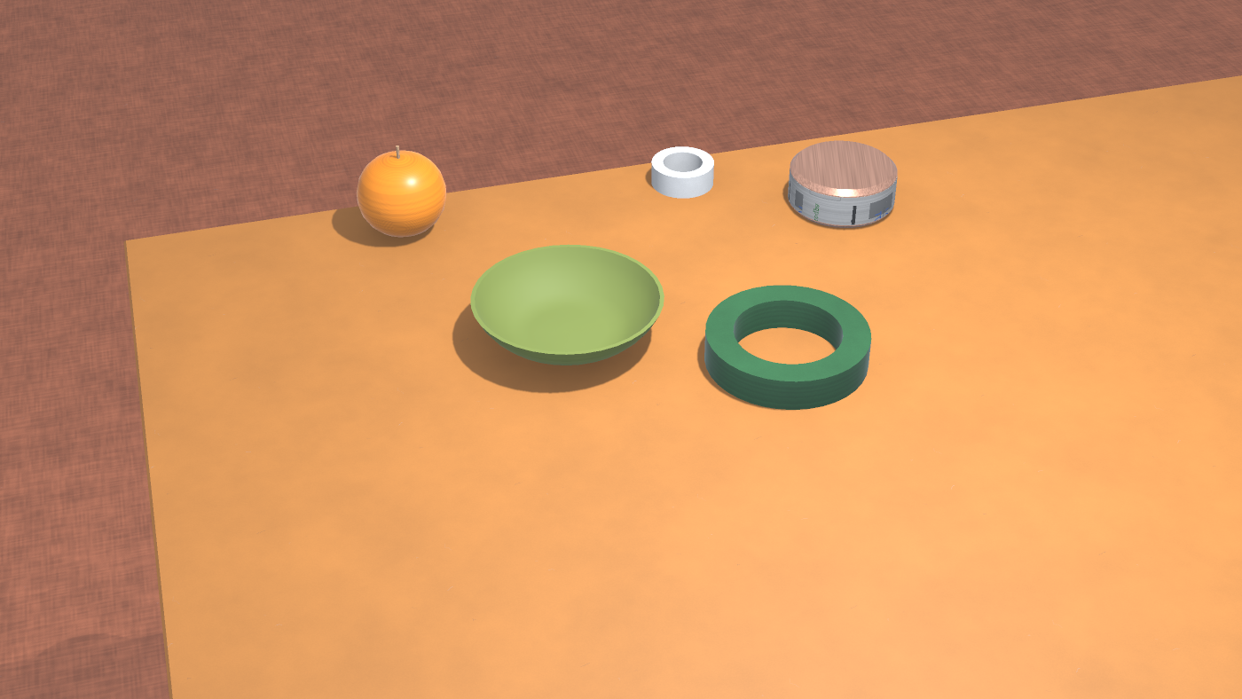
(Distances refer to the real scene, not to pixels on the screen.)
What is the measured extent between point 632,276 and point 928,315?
21.8 cm

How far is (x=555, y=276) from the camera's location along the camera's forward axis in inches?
48.80

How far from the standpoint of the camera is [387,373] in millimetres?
1169

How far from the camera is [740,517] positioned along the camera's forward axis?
105.0 centimetres

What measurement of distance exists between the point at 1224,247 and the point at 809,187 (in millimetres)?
323

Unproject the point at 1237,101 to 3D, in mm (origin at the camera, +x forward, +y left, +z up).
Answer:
(1491, -545, 220)

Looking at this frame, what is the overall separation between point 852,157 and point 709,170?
11.5cm

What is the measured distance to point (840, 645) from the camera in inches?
37.88

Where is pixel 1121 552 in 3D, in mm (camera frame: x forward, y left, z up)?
(1024, -305, -123)

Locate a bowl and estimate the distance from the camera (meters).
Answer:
(567,303), 1.231 meters

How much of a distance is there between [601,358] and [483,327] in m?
0.084

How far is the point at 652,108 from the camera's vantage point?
3.185m

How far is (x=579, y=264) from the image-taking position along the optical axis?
124.1 cm

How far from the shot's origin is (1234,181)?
1.380 metres

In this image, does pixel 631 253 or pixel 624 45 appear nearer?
pixel 631 253

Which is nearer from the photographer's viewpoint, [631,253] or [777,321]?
[777,321]

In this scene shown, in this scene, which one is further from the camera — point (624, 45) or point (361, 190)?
point (624, 45)

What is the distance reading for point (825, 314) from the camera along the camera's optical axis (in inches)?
46.88
